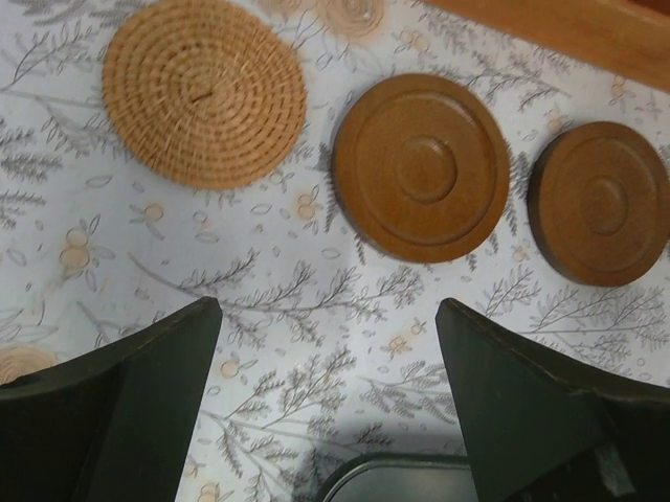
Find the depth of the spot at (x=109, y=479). It's roughly 3.1 inches from the lens.
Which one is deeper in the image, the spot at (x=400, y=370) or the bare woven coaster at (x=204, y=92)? The spot at (x=400, y=370) is more distant.
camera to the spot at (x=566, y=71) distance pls Looks like 10.6 inches.
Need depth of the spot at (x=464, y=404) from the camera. It's about 4.8 inches away.
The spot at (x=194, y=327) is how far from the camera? Somewhere near 4.9 inches.
